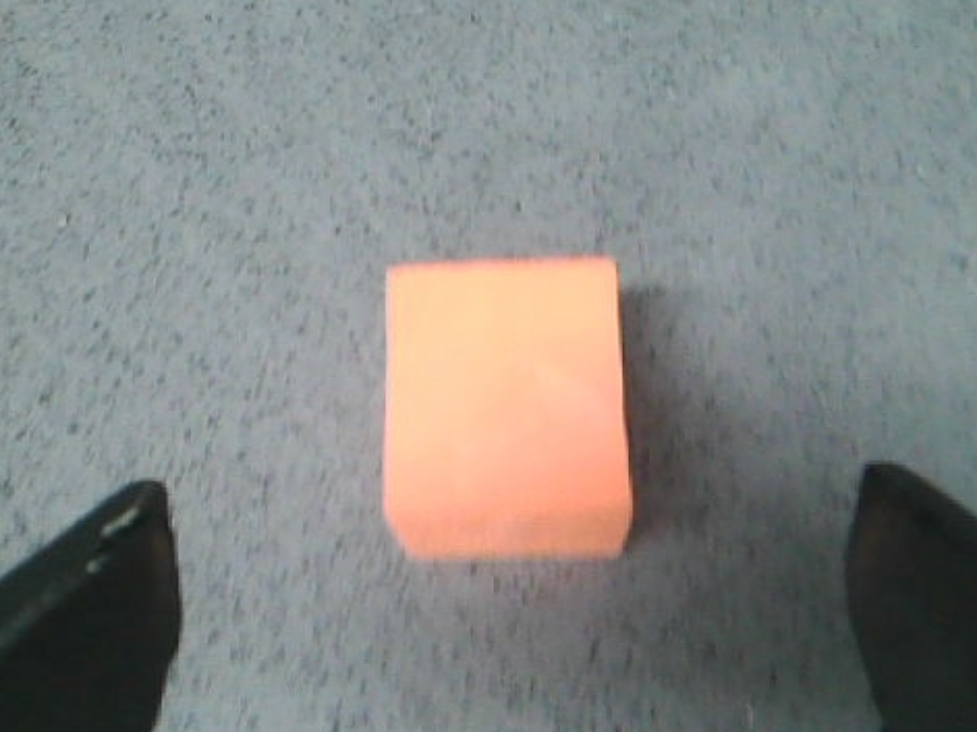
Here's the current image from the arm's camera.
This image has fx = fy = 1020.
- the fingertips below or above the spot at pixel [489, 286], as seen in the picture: below
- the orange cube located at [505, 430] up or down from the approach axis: down
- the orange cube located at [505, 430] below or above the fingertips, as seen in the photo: above
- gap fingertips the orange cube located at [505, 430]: 126mm
